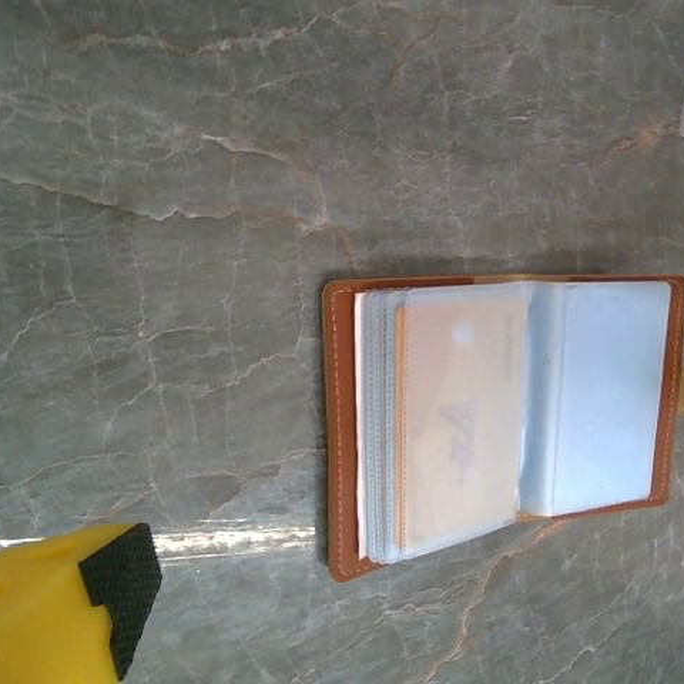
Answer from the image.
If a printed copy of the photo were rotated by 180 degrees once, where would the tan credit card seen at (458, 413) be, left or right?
Left
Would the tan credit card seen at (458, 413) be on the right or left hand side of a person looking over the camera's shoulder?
Right
